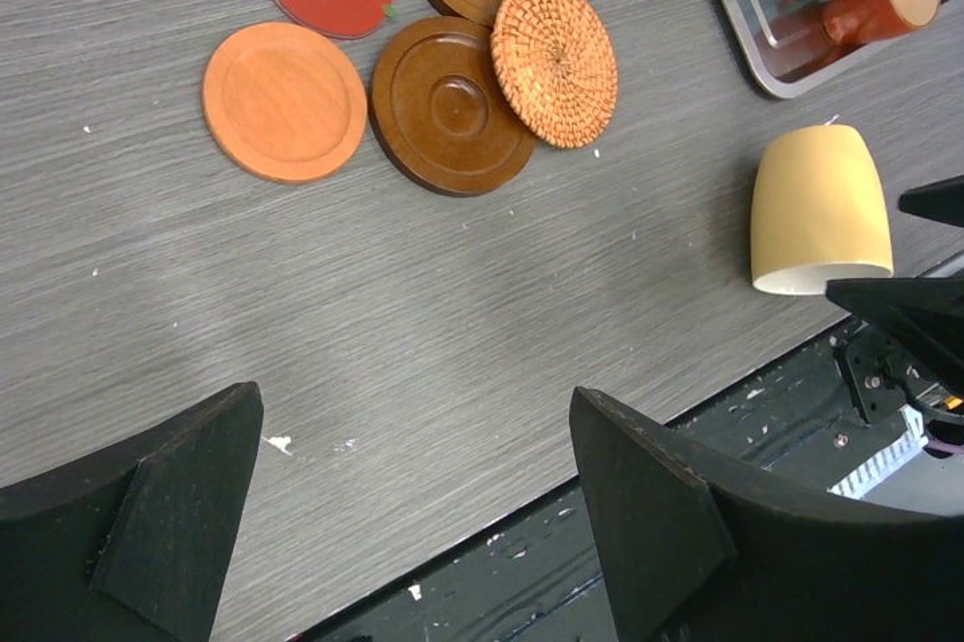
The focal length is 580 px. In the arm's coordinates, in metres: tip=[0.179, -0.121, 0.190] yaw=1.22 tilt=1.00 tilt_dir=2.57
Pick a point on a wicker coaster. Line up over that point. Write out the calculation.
Wicker coaster: pixel (552, 50)
Where the gripper would land: (309, 382)
Error right in the image ≈ 0.148 m
Error up in the image ≈ 0.212 m
Image right, in the arm's axes = (cos(yaw), sin(yaw)) = (cos(1.22), sin(1.22)) = (0.344, 0.939)
Image up, in the arm's axes = (-sin(yaw), cos(yaw)) = (-0.939, 0.344)
Move = error right · image right + error up · image up = 0.148 · (0.344, 0.939) + 0.212 · (-0.939, 0.344) = (-0.148, 0.212) m
Goal = tip + move = (0.179, -0.121) + (-0.148, 0.212) = (0.031, 0.091) m
Length of the move = √((-0.148)² + 0.212²) = 0.259 m
Lined up to begin with (within 0.02 m)? 0.259 ≥ 0.02, so no
